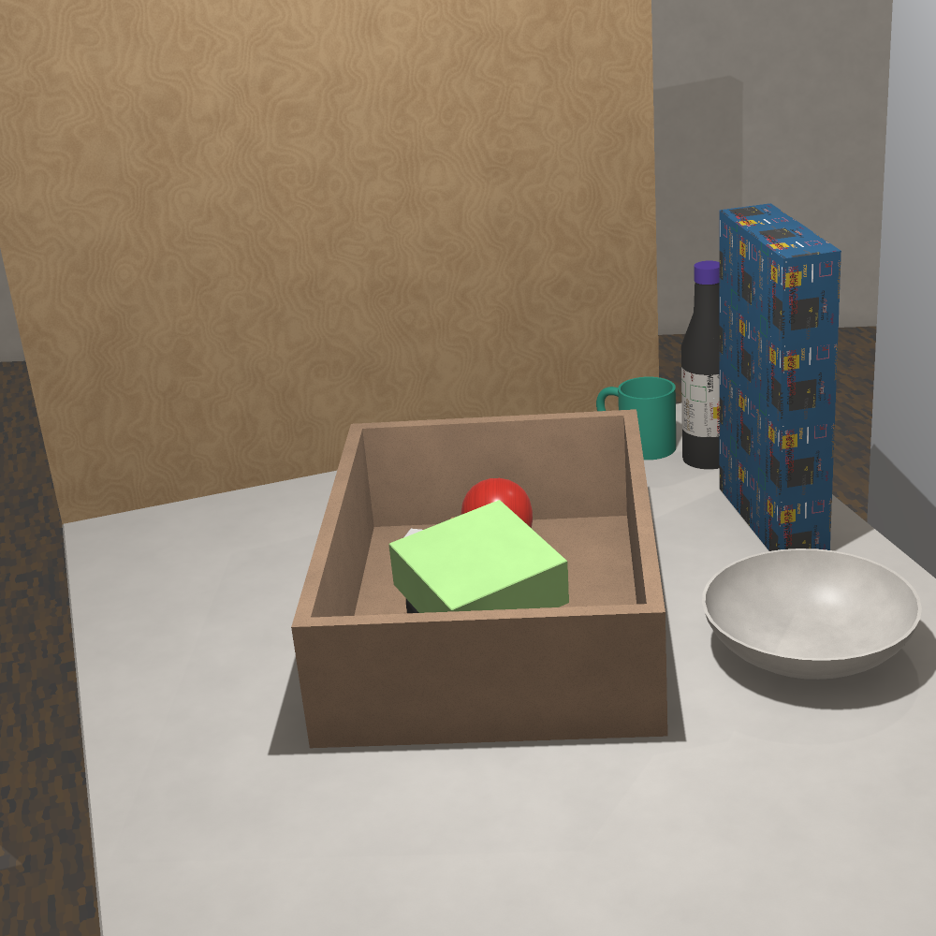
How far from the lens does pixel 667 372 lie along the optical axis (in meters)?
4.22

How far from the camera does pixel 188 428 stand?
72.43 inches

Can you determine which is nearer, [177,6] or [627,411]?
[627,411]

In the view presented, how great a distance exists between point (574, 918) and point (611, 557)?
1.664ft

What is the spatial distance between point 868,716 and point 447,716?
1.144 feet

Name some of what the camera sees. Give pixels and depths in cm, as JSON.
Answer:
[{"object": "bottle", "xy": [702, 372], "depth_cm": 158.1}]

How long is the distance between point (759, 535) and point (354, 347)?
24.82 inches

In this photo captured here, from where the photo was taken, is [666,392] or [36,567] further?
[36,567]

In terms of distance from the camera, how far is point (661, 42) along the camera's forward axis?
4111mm

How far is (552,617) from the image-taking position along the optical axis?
114.8cm

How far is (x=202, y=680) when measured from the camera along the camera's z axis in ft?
4.34

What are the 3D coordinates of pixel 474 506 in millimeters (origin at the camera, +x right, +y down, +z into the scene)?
(6, 39, 1446)

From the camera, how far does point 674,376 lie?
4.19m

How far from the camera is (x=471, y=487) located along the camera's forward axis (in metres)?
1.53

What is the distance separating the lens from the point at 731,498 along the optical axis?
154.7 centimetres

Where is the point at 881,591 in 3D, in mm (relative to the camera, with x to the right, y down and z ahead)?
(376, 112, 1313)

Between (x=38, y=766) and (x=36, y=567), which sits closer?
(x=38, y=766)

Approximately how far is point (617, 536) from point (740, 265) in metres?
0.30
